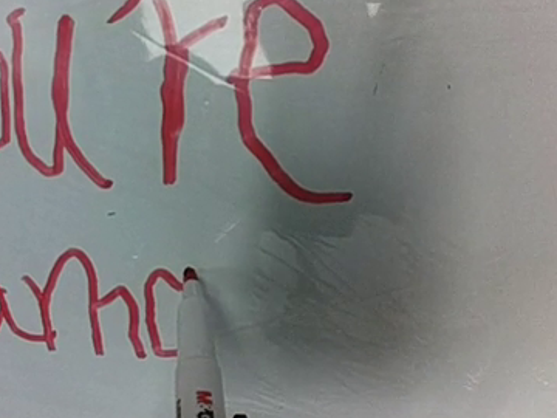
the point at column 265, row 228 depth (from camera): 0.132m
depth to the point at column 104, row 364: 0.156m
the point at column 390, row 82 z distance from camera: 0.114m
the point at column 435, row 3 or the point at column 33, row 208 in front: the point at column 435, row 3
the point at column 290, row 280 distance from viewpoint: 0.138m
camera-to-point at column 28, row 208 distance: 0.133m
